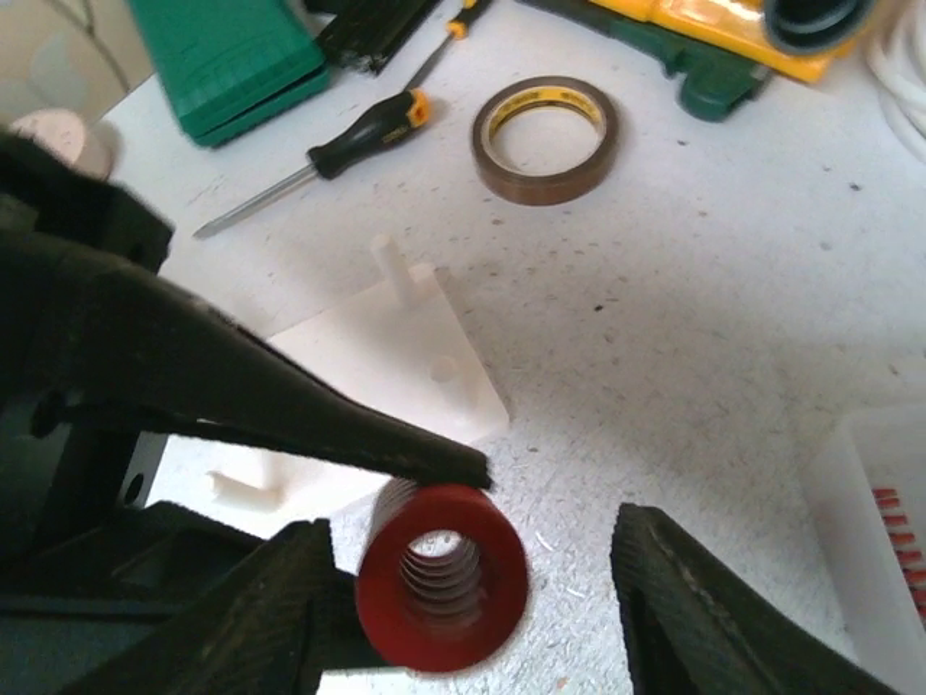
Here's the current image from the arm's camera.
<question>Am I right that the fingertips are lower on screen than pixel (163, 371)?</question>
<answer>Yes</answer>
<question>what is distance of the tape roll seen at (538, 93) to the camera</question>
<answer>396 mm</answer>
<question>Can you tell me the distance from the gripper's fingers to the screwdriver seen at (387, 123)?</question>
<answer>354 mm</answer>
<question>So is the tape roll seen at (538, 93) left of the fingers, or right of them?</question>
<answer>Right</answer>
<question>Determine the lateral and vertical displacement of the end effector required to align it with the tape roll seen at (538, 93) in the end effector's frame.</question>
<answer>Right 49 mm, then up 53 mm</answer>
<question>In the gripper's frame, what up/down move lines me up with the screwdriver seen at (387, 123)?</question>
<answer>Up 34 mm</answer>
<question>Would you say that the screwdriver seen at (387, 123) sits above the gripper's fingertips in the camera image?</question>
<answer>Yes</answer>
